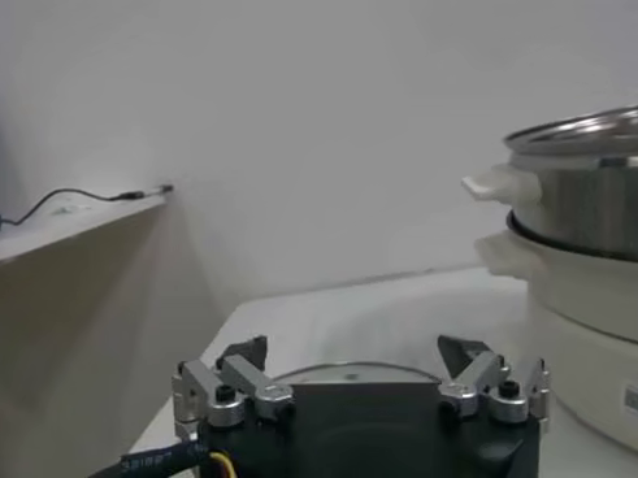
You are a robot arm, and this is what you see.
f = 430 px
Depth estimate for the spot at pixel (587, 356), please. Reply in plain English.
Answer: About 293 mm.
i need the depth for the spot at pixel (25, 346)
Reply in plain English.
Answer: 889 mm, roughly.
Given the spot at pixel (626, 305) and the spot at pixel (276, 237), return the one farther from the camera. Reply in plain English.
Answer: It would be the spot at pixel (276, 237).
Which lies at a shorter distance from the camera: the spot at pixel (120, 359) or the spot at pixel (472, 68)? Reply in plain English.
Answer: Looks like the spot at pixel (472, 68).
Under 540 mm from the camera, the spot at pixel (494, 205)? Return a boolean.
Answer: False
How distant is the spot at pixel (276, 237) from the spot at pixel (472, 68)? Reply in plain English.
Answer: It's about 410 mm.
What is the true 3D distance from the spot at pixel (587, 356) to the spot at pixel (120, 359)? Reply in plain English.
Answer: About 833 mm.
